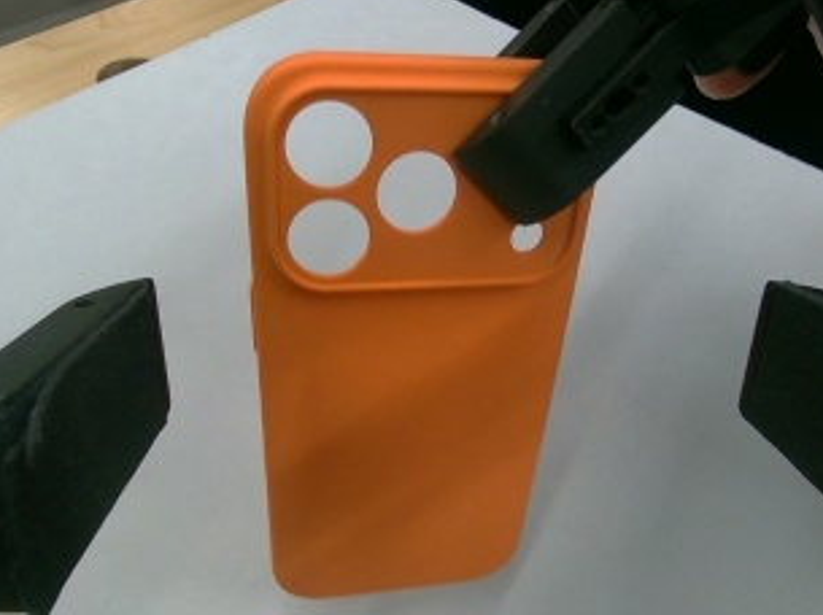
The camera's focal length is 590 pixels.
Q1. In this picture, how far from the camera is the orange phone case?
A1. 13.3 cm

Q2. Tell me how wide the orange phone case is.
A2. 7.2 cm

